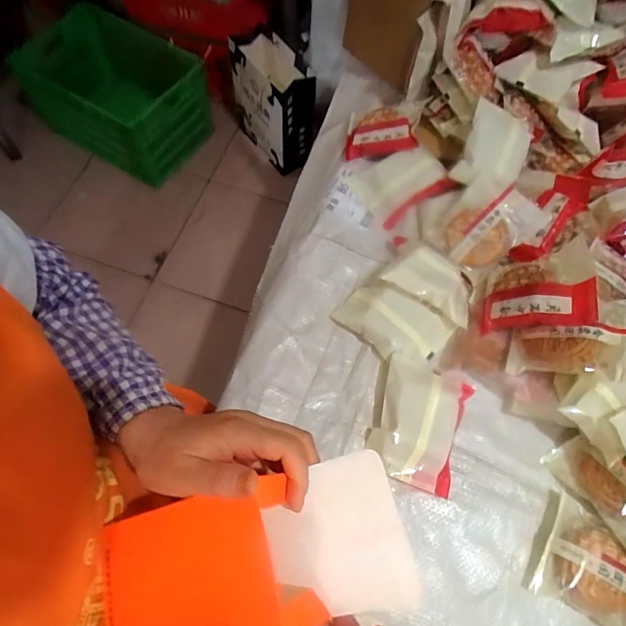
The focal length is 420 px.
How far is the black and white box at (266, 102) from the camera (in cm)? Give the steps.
Edge pixels: (265, 30), (284, 175)
Physical span ~ 45.8 cm
Span in the image = sqrt((284 - 265)**2 + (175 - 30)**2) = 146 px
Depth = focal length * physical span / span in the image = 420 * 45.8 / 146 = 131.8 cm
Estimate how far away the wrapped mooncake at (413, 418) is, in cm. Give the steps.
Edge pixels: (431, 367), (402, 482)
Physical span ~ 12.5 cm
Span in the image = sqrt((431 - 402)**2 + (482 - 367)**2) = 119 px
Depth = focal length * physical span / span in the image = 420 * 12.5 / 119 = 44.1 cm
